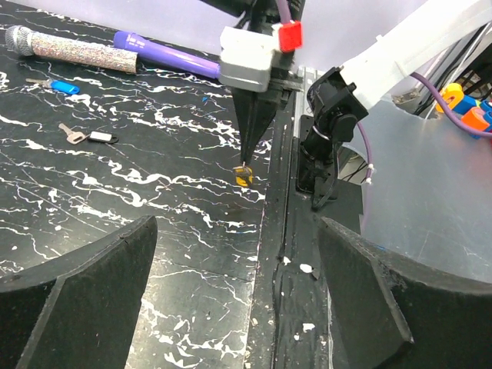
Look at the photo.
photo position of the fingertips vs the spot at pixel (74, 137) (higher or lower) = lower
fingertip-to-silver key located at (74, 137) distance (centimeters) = 42
